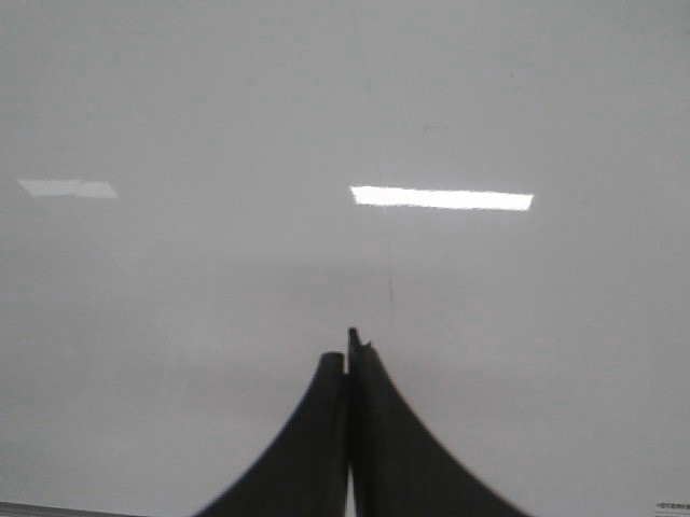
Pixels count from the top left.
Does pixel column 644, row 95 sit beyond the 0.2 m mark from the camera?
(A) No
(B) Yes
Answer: B
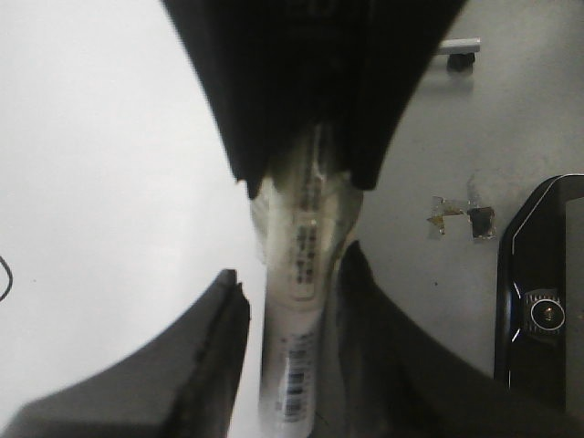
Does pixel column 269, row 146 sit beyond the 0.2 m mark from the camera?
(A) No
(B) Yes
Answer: A
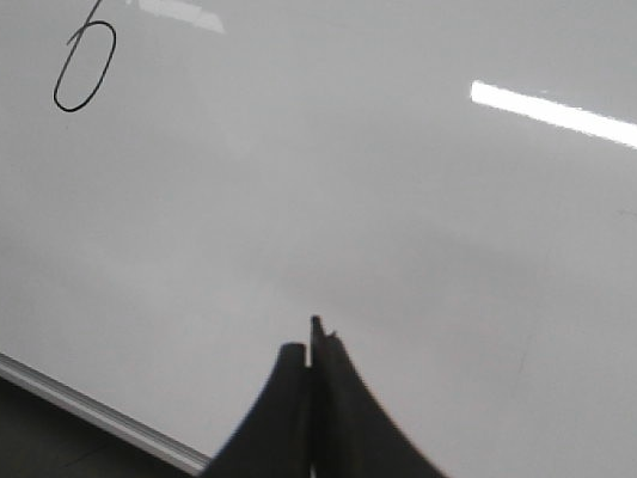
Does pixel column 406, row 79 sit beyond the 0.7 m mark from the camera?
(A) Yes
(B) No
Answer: B
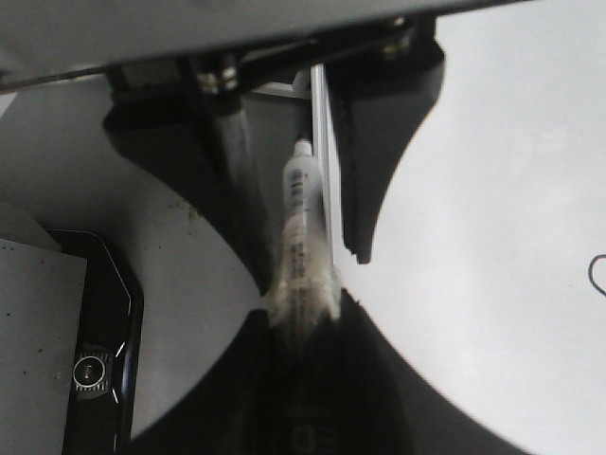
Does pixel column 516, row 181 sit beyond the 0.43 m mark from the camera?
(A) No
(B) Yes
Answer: A
